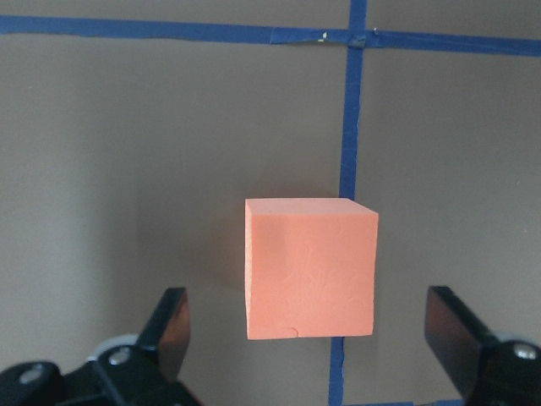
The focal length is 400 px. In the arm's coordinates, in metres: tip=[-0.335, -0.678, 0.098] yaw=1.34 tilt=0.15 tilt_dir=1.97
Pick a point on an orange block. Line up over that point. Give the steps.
Orange block: pixel (310, 247)
Where the gripper would land: (297, 279)
Gap right in the picture ~ 0.007 m
Gap up in the picture ~ 0.015 m
Picture right, in the arm's axes = (cos(yaw), sin(yaw)) = (cos(1.34), sin(1.34)) = (0.229, 0.973)
Picture up, in the arm's axes = (-sin(yaw), cos(yaw)) = (-0.973, 0.229)
Move = gap right * picture right + gap up * picture up = 0.007 * (0.229, 0.973) + 0.015 * (-0.973, 0.229) = (-0.013, 0.010) m
New position = tip + move = (-0.335, -0.678) + (-0.013, 0.010) = (-0.348, -0.668) m
Length of the move = sqrt((-0.013)**2 + 0.010**2) = 0.016 m
Lined up before the move (within 0.02 m)? 0.016 < 0.02, so yes
